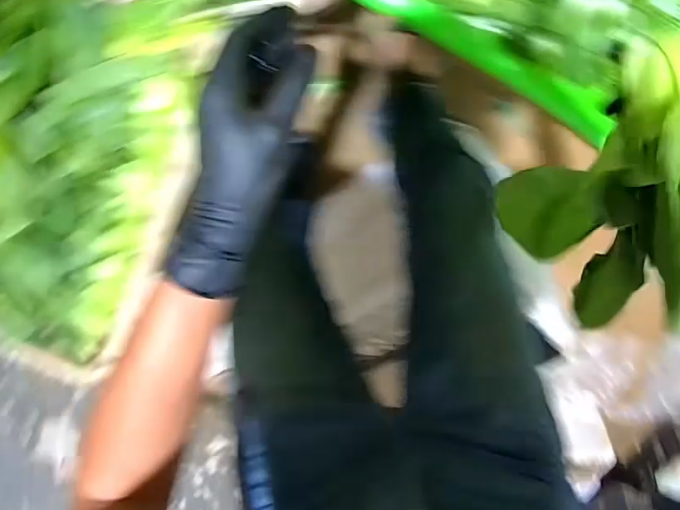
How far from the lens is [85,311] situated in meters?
0.71

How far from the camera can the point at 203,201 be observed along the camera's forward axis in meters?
0.29

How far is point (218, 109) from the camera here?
0.28 metres

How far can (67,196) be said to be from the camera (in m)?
0.55

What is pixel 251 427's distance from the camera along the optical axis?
0.51m

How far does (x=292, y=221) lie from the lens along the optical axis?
71.5cm

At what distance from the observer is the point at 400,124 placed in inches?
34.17

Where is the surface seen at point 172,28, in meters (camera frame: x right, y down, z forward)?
(-0.160, -0.210, 0.427)

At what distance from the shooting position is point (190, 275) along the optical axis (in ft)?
0.94

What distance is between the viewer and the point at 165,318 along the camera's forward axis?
0.975 feet
